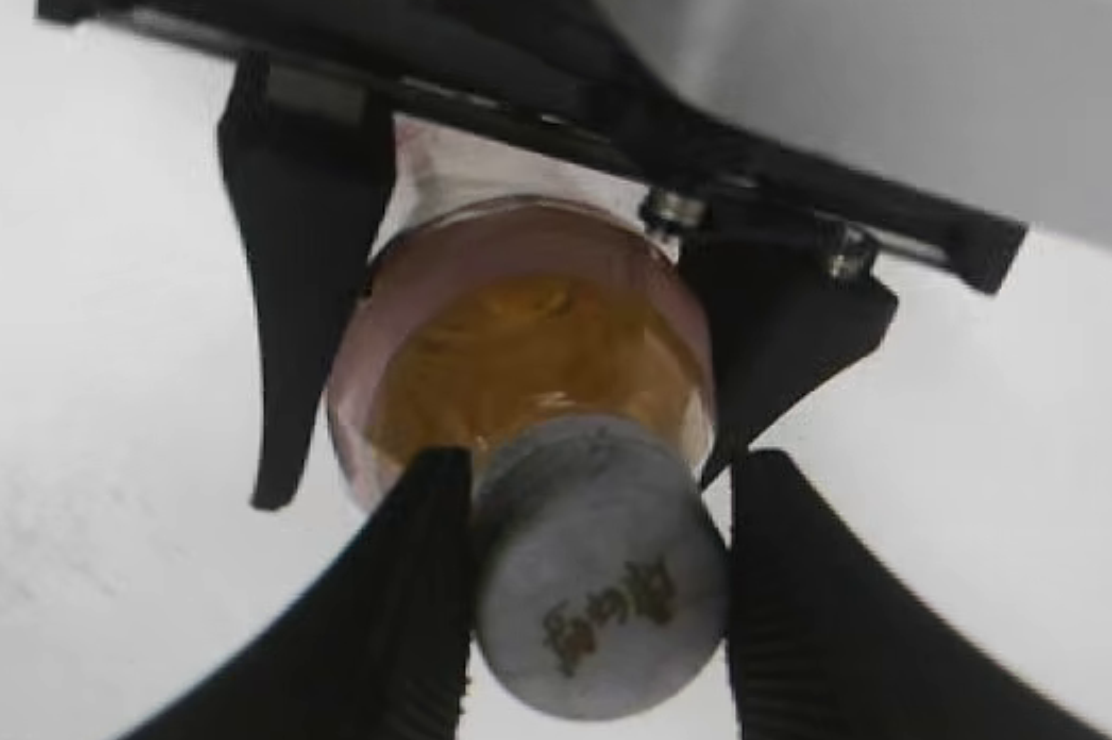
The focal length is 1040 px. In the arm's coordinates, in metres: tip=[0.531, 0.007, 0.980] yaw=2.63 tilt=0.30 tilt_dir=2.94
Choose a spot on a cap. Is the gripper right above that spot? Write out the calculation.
Cap: pixel (600, 573)
Where the gripper would land: (605, 536)
Gap right in the picture ~ -0.004 m
Gap up in the picture ~ 0.003 m
Picture right, in the arm's axes = (cos(yaw), sin(yaw)) = (cos(2.63), sin(2.63)) = (-0.872, 0.490)
Picture up, in the arm's axes = (-sin(yaw), cos(yaw)) = (-0.490, -0.872)
Move = gap right * picture right + gap up * picture up = -0.004 * (-0.872, 0.490) + 0.003 * (-0.490, -0.872) = (0.002, -0.005) m
New position = tip + move = (0.531, 0.007) + (0.002, -0.005) = (0.533, 0.002) m
Length of the move = sqrt(0.002**2 + (-0.005)**2) = 0.005 m
Lined up (within 0.02 m)? 0.005 < 0.02, so yes
